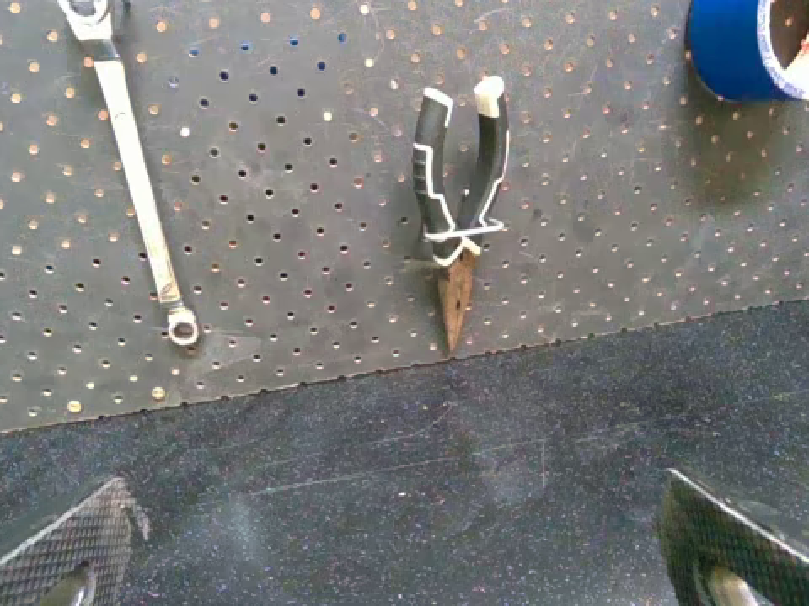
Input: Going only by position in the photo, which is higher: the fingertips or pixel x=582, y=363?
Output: Pixel x=582, y=363 is higher in the photo.
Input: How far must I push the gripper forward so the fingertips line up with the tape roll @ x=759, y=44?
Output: I'd say 24.9 cm.
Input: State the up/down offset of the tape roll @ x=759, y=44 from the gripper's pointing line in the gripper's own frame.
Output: 7.0 cm up in the wrist view.
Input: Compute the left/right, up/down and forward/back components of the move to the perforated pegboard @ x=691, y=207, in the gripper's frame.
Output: Move the gripper 19.0 cm right, 3.0 cm down and 29.7 cm forward.
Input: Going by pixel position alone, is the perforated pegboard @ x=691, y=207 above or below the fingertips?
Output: In the picture, the perforated pegboard @ x=691, y=207 is above the fingertips.
